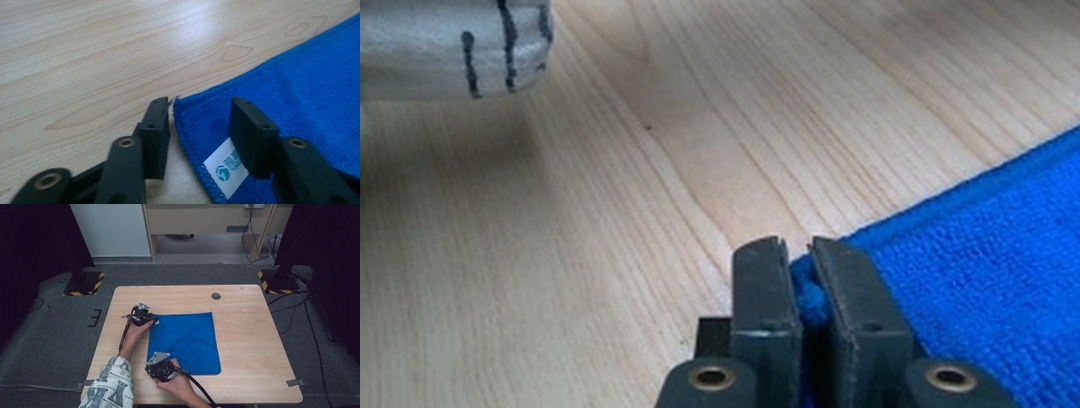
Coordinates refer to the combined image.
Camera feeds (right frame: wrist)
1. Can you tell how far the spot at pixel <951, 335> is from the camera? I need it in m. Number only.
0.100
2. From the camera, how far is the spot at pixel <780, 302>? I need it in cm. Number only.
8.1
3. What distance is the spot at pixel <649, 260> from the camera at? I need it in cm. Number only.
13.9
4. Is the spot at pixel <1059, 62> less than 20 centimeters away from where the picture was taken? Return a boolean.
True
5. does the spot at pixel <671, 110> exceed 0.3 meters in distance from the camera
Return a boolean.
False
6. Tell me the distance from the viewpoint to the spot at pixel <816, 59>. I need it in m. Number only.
0.173
